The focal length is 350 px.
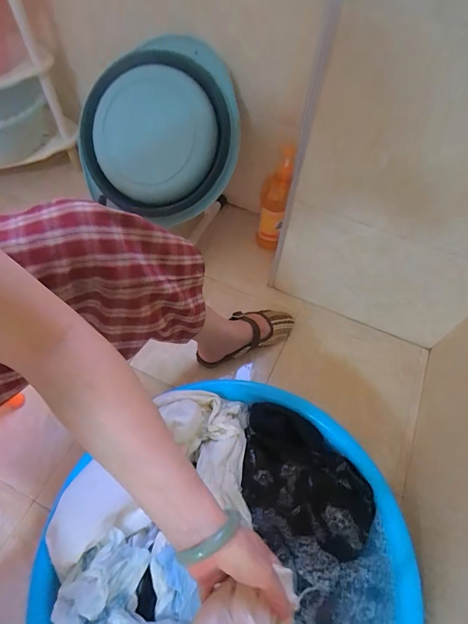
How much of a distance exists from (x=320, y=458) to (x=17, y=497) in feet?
1.804

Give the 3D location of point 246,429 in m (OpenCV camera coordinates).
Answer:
(0.021, 0.192, 0.573)

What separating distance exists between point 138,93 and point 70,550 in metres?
0.814

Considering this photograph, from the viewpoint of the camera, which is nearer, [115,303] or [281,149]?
[115,303]

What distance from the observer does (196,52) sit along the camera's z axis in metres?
0.716

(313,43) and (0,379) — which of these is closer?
(0,379)

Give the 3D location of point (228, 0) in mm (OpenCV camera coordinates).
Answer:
(-12, -622, 702)

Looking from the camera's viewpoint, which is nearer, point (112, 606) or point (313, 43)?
point (112, 606)

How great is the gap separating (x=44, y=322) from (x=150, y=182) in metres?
0.603

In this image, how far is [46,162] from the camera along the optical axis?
1.077 m

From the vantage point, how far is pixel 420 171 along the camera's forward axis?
53.7cm

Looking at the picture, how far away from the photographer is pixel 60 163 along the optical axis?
3.555 ft

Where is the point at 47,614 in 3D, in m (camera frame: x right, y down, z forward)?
(-0.224, 0.364, 0.422)

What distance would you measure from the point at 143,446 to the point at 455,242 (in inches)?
23.11

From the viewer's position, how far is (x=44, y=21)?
0.854m

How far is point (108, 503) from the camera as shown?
1.494 ft

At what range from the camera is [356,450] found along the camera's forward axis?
55.1cm

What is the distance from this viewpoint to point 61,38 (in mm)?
866

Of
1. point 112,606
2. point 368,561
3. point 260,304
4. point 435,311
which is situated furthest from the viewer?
point 260,304

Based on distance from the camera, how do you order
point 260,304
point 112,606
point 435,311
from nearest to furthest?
point 112,606
point 435,311
point 260,304

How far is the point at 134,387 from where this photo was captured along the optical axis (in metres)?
0.315

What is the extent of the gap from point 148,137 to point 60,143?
1.303 feet

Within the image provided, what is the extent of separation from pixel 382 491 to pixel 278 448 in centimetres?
16.6
